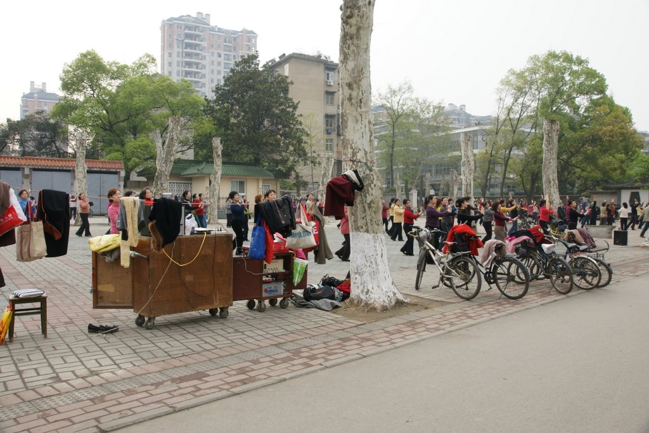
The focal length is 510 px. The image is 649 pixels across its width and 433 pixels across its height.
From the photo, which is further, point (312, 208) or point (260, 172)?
point (260, 172)

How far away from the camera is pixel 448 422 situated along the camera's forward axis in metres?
3.78

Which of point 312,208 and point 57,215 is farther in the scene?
point 312,208

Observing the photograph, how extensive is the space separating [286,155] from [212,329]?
4090cm

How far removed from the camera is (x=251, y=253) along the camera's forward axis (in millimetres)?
7203

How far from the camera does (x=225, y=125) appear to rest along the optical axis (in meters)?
44.8

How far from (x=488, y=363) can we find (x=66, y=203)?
516cm

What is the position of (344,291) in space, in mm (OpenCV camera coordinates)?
(329, 1244, 8414)

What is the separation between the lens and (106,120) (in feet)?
137

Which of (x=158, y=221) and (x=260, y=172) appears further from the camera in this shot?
(x=260, y=172)

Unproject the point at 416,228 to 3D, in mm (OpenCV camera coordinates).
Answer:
(1733, 226, 9586)

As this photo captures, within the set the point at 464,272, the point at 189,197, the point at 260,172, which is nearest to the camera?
the point at 464,272

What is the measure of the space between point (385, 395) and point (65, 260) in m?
11.2

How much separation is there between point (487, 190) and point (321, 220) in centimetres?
4823

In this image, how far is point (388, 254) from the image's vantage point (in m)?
15.2

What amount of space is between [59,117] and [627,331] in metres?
45.2

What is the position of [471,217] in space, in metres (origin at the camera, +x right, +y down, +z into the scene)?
(2.84, 0.01, 9.86)

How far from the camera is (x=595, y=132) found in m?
39.1

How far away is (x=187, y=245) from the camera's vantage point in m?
6.53

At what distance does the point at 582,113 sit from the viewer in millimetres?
40906

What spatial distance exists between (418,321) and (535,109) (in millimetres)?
40409

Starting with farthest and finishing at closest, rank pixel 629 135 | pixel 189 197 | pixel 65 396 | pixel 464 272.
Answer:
pixel 629 135 → pixel 189 197 → pixel 464 272 → pixel 65 396

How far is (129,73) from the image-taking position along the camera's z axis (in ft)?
142
